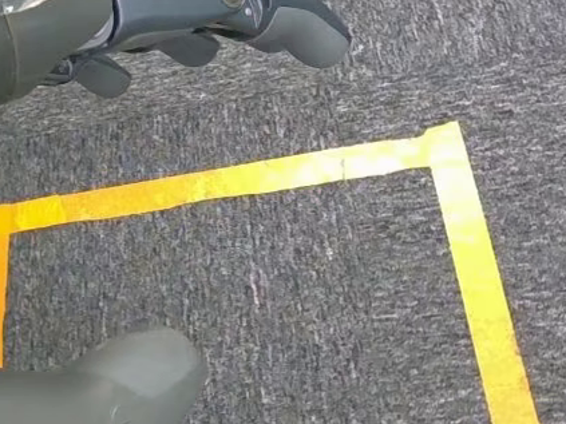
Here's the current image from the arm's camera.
The distance separating the surface at (118, 236) and the surface at (51, 281) is roughly 5.9cm.
The vector from the surface at (99, 304) to the surface at (464, 12) has a length of 36.3cm.
The z-distance from the camera to the surface at (51, 281) is 40.8cm.
